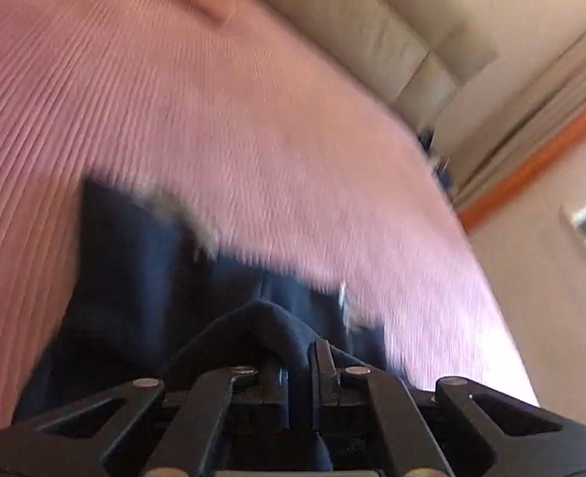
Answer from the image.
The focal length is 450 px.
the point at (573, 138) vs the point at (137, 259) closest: The point at (137, 259)
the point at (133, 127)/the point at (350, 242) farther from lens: The point at (350, 242)
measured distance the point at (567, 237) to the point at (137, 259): 90.6 inches
